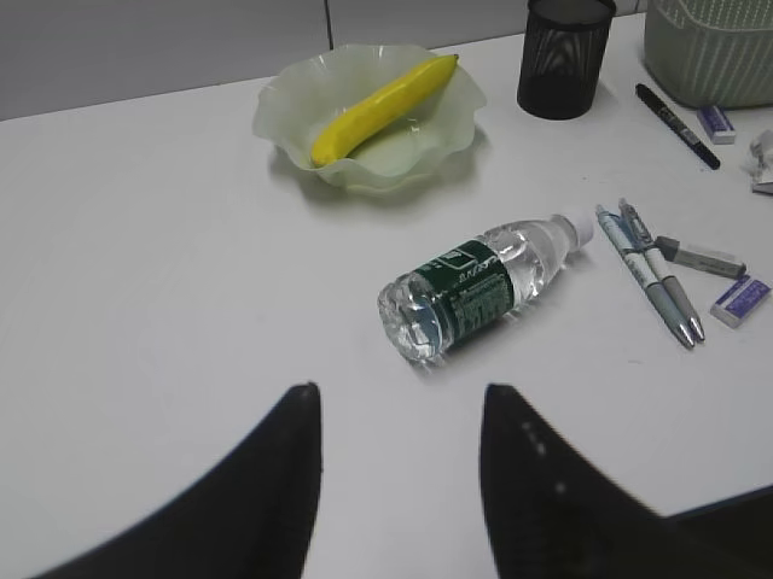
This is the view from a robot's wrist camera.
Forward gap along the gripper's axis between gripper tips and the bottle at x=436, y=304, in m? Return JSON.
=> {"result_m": 0.236}
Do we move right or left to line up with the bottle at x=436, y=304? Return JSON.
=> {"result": "right"}
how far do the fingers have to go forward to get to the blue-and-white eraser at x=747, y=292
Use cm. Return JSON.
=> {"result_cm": 30.0}
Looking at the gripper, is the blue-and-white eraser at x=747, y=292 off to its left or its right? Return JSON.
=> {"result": "right"}
